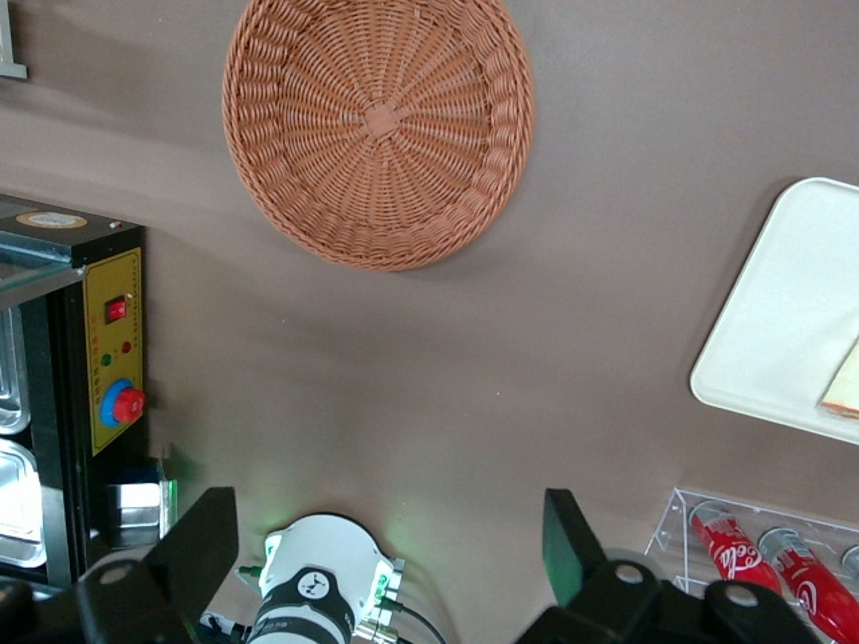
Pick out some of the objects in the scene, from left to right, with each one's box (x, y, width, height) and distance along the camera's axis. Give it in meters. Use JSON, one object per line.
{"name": "black and yellow machine", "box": [0, 196, 148, 393], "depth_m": 0.546}
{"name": "round wicker basket", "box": [223, 0, 311, 271], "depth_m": 0.530}
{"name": "clear plastic bin", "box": [646, 488, 213, 156], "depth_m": 0.692}
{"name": "red soda can", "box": [690, 500, 91, 96], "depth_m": 0.587}
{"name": "white rectangular tray", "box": [691, 178, 168, 266], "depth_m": 0.568}
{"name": "red soda can", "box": [758, 527, 101, 117], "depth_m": 0.569}

